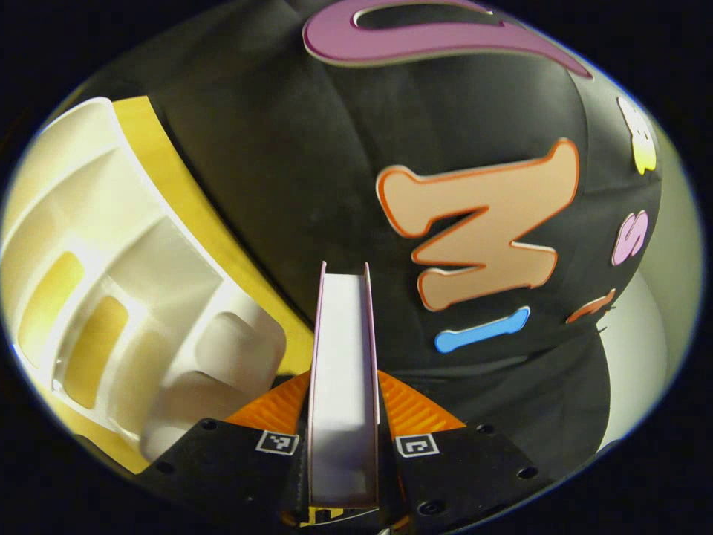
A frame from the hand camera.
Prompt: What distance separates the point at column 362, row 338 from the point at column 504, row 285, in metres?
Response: 0.242 m

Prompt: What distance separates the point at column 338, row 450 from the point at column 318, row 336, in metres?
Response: 0.068 m

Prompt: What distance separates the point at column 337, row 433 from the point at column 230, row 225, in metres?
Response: 0.305 m

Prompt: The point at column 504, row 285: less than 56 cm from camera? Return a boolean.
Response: true

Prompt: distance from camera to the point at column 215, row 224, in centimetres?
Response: 28.2 cm

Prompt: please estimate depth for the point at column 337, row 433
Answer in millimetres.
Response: 76 mm

